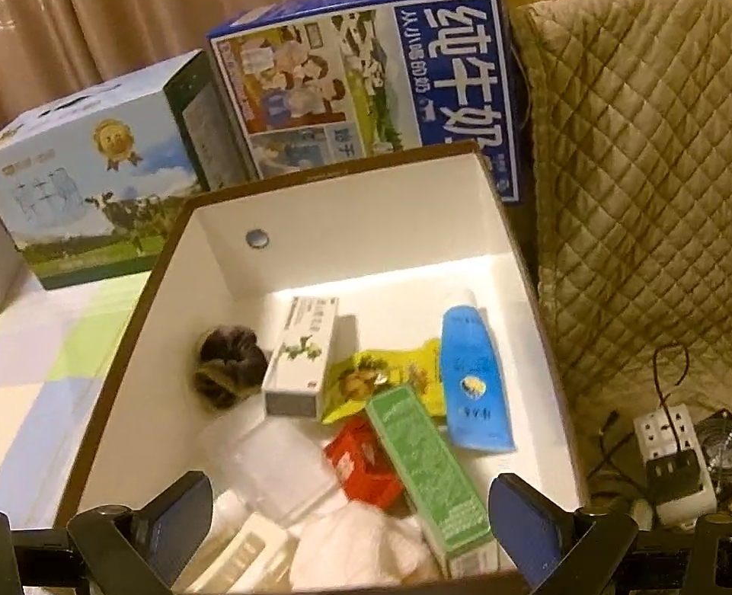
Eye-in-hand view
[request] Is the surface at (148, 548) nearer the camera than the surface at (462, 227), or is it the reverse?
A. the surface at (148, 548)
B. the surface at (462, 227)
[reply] A
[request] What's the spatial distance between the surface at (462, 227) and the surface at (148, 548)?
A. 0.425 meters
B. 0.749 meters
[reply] A
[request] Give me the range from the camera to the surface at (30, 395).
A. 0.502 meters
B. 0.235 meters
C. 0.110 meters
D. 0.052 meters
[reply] A
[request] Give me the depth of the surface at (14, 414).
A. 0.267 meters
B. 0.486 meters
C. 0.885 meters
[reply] B
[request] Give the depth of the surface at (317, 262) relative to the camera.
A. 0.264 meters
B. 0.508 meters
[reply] B
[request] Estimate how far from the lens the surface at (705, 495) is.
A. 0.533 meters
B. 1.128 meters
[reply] A
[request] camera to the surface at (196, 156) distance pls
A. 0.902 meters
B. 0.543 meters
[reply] B
